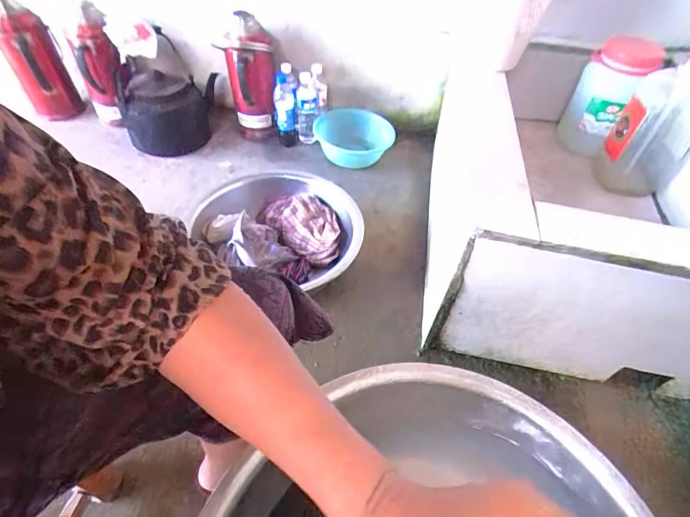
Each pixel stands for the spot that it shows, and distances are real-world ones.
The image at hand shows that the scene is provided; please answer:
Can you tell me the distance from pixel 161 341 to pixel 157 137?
123.8 centimetres

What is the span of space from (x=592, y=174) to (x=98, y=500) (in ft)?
4.770

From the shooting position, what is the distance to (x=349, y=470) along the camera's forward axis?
0.220 metres

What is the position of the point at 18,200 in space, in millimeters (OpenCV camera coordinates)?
(-157, -28, 196)

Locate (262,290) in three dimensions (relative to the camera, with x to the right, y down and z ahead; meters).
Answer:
(-0.077, 0.030, 0.375)

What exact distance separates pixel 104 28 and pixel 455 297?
1267 mm

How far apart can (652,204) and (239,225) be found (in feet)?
3.754

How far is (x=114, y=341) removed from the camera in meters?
0.249

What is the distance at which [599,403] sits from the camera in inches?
34.24

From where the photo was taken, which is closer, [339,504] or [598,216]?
[339,504]

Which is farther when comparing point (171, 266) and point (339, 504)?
point (171, 266)

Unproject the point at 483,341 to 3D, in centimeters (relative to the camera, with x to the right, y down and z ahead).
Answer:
(29.6, 17.7, 84.9)

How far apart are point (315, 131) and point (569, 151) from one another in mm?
840

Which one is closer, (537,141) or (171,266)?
(171,266)

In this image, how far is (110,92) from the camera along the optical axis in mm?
1308

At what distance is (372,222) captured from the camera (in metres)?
1.168

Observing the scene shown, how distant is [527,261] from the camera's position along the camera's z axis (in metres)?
0.649

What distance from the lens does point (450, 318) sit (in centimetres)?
80.3

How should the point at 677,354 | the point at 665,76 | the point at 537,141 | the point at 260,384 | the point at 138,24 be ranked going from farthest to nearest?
1. the point at 537,141
2. the point at 138,24
3. the point at 665,76
4. the point at 677,354
5. the point at 260,384

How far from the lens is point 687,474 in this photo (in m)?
0.781

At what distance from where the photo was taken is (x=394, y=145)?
1.343m

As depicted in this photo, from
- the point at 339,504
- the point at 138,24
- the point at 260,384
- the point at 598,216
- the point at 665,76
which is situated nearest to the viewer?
the point at 339,504

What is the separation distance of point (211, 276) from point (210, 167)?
3.675ft
